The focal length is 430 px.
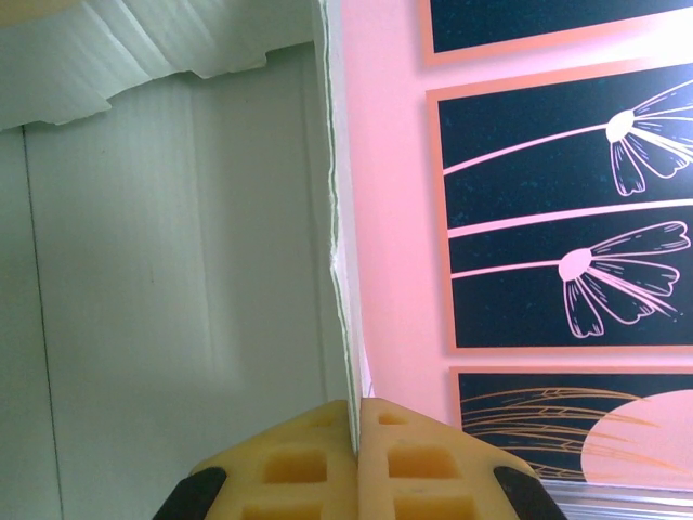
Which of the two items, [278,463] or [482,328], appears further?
[482,328]

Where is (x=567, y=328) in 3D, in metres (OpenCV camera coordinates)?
(0.267, 0.077, 0.511)

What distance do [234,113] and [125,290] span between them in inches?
2.54

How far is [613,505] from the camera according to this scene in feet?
2.02

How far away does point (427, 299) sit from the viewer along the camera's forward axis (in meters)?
0.53

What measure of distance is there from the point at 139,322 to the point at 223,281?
0.03m

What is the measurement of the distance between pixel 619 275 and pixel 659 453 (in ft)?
0.97

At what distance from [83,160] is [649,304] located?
0.55 m

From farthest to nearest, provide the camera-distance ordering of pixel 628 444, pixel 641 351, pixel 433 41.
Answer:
pixel 628 444
pixel 641 351
pixel 433 41

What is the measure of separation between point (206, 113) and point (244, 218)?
1.36 inches

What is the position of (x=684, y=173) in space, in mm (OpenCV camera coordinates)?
(326, -87, 407)

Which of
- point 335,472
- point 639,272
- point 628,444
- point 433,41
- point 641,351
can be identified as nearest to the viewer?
point 335,472

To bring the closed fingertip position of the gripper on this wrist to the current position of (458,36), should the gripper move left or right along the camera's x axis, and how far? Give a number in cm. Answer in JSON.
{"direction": "right", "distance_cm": 10.1}

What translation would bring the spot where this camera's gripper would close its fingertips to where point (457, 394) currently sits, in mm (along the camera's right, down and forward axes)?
(153, 147, 500)

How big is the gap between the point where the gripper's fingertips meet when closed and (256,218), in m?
0.07

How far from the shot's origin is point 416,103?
423 mm

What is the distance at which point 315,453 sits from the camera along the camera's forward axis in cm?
7.1

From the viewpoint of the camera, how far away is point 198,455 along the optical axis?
0.13 m

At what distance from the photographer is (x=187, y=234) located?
13.2 centimetres

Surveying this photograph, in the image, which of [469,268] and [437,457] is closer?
[437,457]

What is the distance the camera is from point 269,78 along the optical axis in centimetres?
13.0

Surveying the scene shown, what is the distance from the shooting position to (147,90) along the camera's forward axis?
13.1 cm

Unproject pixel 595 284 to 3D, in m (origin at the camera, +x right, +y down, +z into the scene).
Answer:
(0.280, 0.022, 0.478)

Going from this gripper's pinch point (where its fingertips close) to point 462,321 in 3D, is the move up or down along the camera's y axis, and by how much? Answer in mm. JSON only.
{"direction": "down", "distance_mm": 36}

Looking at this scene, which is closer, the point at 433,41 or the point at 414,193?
the point at 433,41

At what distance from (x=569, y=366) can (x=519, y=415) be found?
0.10m

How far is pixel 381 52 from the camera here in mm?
407
